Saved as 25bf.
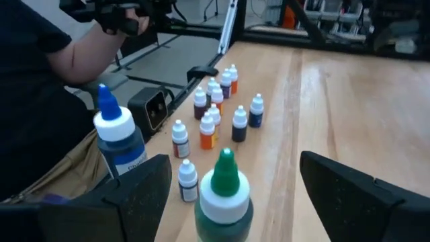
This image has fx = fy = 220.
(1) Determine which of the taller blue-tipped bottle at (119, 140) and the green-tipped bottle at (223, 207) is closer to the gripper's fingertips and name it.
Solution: the green-tipped bottle
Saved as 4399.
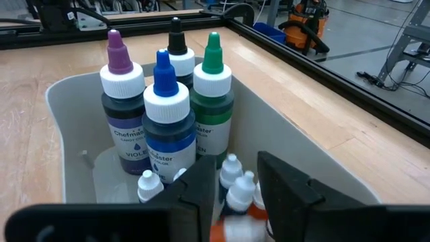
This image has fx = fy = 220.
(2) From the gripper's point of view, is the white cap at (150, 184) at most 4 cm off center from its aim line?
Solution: no
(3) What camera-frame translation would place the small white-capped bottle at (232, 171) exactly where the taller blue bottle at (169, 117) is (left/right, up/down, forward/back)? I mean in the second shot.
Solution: 3.9 cm to the left, then 3.8 cm up, then 2.8 cm back
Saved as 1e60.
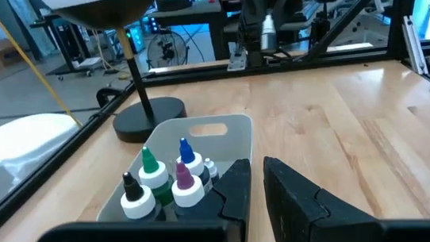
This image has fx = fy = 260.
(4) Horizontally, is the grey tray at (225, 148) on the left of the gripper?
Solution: yes
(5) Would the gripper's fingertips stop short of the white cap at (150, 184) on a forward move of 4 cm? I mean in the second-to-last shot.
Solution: no
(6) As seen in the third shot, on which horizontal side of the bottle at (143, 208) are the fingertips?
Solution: right
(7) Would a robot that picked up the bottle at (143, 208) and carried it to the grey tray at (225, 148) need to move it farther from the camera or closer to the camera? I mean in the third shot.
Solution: farther
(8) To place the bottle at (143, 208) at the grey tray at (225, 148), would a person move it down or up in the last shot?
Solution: up
